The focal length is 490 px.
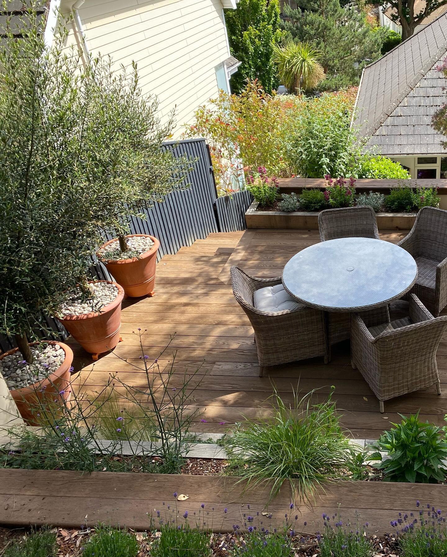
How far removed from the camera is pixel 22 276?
3428mm

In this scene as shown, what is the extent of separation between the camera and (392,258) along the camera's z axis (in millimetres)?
4457

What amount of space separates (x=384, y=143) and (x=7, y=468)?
11387 mm

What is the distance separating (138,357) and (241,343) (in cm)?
102

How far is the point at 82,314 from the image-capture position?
451 centimetres

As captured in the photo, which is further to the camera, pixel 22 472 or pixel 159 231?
pixel 159 231

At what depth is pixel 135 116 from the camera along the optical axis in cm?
491

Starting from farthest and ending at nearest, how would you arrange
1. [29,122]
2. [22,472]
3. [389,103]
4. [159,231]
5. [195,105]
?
[389,103] > [195,105] > [159,231] > [29,122] > [22,472]

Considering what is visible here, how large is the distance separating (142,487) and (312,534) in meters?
0.87

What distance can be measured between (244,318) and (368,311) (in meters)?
1.43

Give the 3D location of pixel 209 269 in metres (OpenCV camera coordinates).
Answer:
(-0.19, -0.12, 6.40)

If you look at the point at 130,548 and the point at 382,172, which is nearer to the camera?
the point at 130,548

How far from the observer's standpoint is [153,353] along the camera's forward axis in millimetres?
4797

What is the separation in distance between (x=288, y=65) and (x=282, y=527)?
2351cm

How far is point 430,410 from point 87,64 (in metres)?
6.07

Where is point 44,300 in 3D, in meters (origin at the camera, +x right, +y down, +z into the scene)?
(-1.35, 0.17, 3.64)

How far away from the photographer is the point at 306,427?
8.98 ft

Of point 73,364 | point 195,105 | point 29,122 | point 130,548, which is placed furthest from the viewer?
point 195,105

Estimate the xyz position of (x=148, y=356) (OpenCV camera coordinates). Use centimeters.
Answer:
(-73, 76, 474)

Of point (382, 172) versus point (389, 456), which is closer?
point (389, 456)

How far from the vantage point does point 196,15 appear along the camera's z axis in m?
11.1

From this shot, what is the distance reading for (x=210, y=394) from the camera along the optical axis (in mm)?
4141

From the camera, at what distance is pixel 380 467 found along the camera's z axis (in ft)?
8.66
